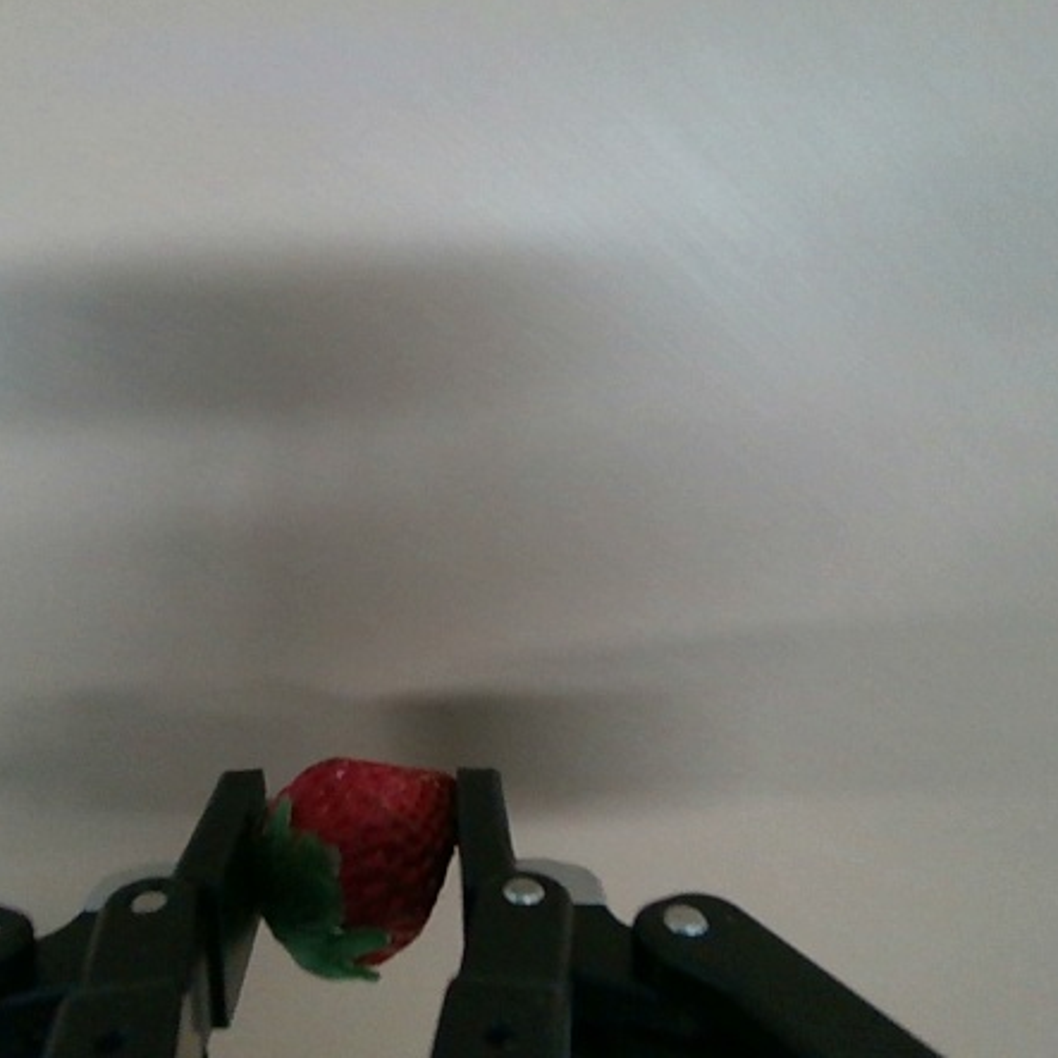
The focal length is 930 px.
> For a two-finger grasp, how wide is the red strawberry seen at (354, 849)?
[a] 6 cm
[b] 3 cm
[b]
